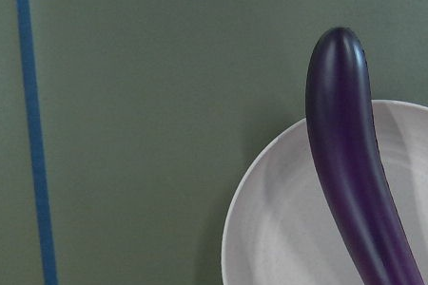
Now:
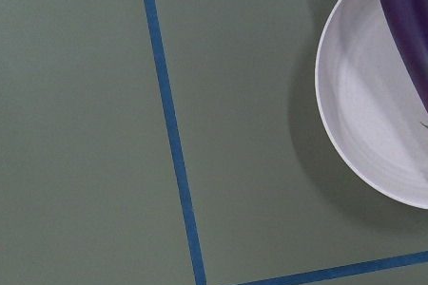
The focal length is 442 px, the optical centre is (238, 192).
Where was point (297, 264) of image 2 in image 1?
out of view
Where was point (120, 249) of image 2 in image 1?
out of view
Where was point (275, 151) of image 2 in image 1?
out of view
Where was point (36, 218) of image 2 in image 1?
out of view
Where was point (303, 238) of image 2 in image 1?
out of view
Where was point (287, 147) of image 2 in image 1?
out of view
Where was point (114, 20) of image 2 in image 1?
out of view
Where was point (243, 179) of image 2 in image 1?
out of view
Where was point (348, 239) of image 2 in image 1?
out of view
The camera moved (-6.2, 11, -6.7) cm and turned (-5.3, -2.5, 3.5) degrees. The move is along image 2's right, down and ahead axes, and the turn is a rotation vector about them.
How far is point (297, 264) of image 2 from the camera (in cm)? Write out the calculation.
In image 1: out of view, so can't triangulate
Depth by eye ≈ 41.0 cm
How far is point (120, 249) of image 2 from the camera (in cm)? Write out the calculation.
In image 1: out of view, so can't triangulate
Depth by eye ≈ 41.4 cm
